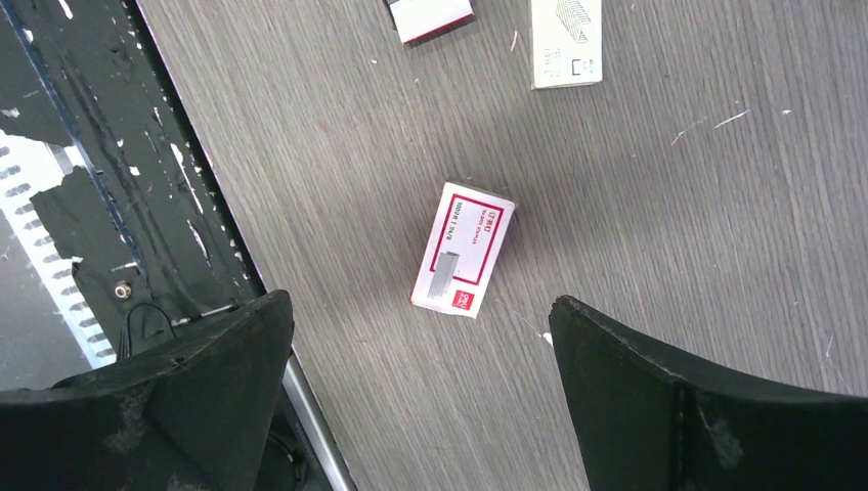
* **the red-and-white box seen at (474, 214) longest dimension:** 7 centimeters
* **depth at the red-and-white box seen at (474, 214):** 22 centimeters
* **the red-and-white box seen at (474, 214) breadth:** 4 centimeters
